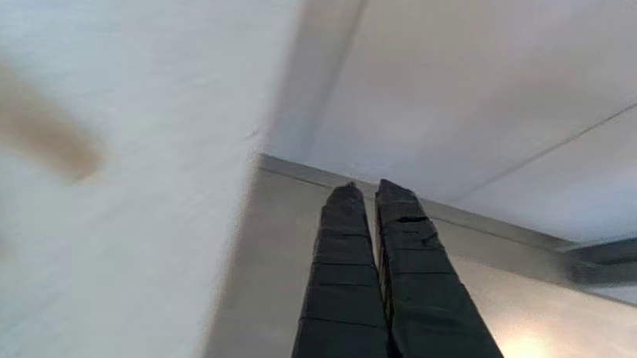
| the point at (610, 314) distance to camera | 1161 millimetres |
| the point at (244, 305) distance to camera | 1036 millimetres |
| the point at (79, 83) distance to camera | 231 millimetres |
| the point at (240, 304) distance to camera | 1035 millimetres |
| the point at (269, 222) distance to camera | 1084 millimetres |
| the point at (107, 135) distance to camera | 228 millimetres |
